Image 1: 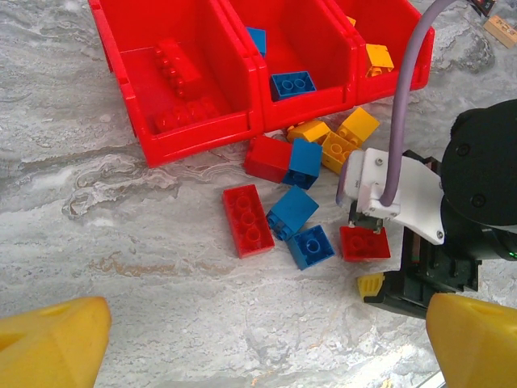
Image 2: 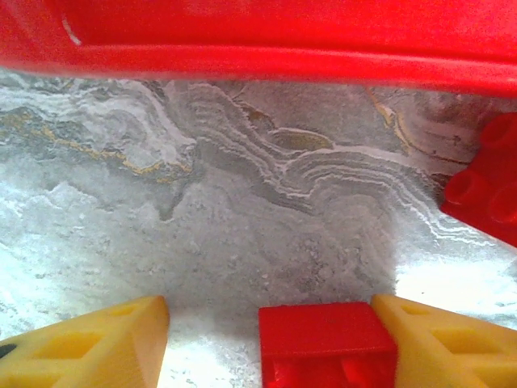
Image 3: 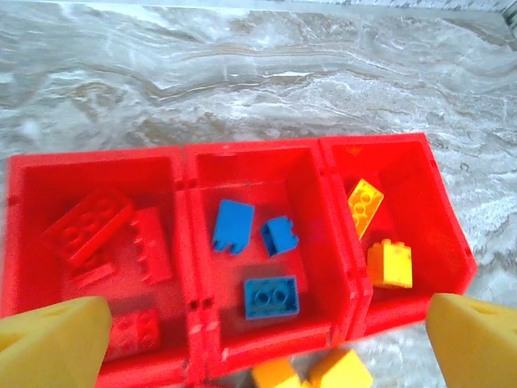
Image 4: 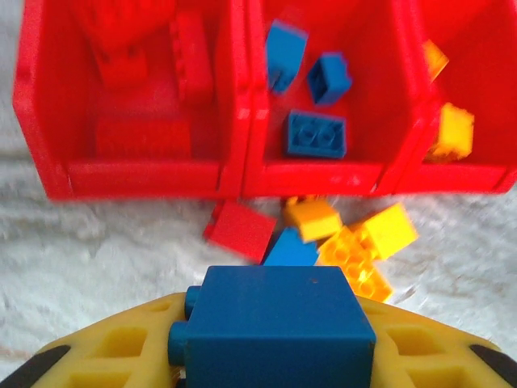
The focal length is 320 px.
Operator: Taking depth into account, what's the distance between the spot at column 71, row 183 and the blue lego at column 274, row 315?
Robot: roughly 6.7 in
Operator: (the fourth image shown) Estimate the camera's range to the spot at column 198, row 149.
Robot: The spot at column 198, row 149 sits about 9.8 in away.
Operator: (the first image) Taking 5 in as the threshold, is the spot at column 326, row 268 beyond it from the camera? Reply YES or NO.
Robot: YES
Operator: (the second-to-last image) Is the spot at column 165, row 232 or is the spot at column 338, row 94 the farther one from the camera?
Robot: The spot at column 338, row 94 is further away.
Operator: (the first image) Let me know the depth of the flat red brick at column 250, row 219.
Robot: Around 11.7 in.
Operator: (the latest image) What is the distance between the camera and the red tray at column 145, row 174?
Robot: Its depth is about 7.7 in.
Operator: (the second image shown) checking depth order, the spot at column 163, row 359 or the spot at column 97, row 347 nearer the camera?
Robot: It's the spot at column 97, row 347.
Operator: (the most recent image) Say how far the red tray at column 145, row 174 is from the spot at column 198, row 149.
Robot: Just about 2.4 in.
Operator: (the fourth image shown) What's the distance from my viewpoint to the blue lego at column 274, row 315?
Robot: Roughly 2.5 in from the viewpoint.
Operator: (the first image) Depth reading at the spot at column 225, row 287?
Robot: Its depth is about 11.3 in.
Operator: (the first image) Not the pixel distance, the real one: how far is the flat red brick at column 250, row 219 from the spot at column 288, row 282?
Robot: Around 2.8 in.
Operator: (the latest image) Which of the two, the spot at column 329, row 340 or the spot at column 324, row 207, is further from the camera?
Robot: It would be the spot at column 324, row 207.
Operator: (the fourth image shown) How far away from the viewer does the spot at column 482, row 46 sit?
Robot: Somewhere near 11.4 in.
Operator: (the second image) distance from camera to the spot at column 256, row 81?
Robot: Somewhere near 3.2 in.
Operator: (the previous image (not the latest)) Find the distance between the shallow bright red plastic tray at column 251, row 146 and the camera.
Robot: About 10.5 in.
